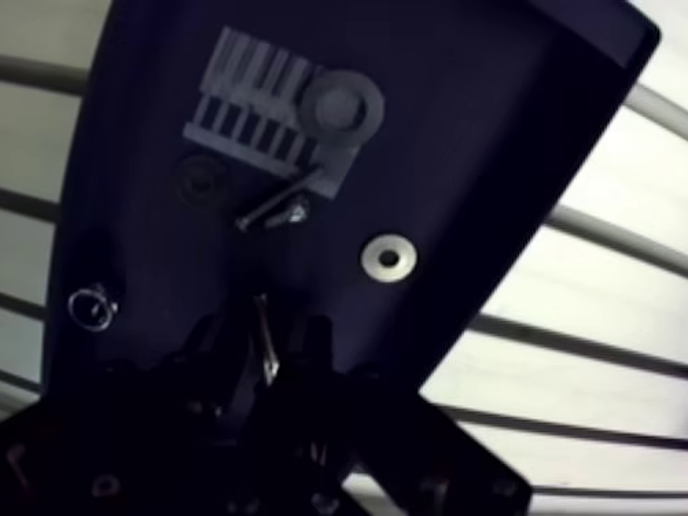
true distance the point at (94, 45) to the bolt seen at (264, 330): 11cm
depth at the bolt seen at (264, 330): 18cm
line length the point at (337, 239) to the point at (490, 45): 8cm
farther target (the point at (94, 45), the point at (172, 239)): the point at (172, 239)
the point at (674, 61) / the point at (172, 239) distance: 18cm
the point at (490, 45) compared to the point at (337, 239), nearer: the point at (490, 45)
